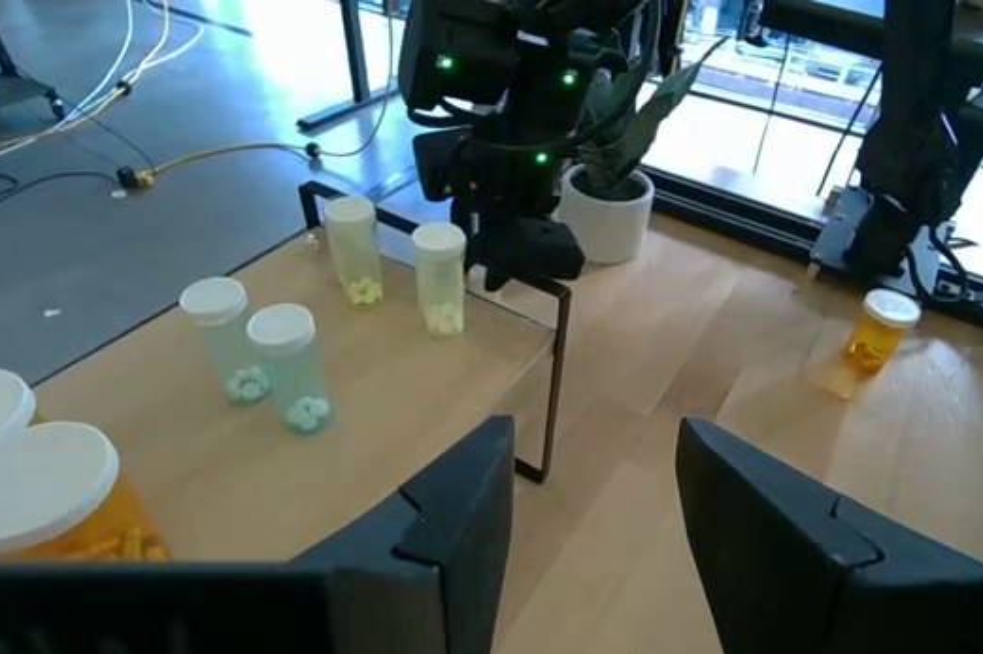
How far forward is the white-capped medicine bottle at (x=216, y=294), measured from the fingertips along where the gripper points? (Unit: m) 0.169
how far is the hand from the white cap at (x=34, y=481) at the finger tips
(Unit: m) 0.194
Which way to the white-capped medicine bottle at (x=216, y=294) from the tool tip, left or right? left
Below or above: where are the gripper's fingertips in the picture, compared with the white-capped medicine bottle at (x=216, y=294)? below
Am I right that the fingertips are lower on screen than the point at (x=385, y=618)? no
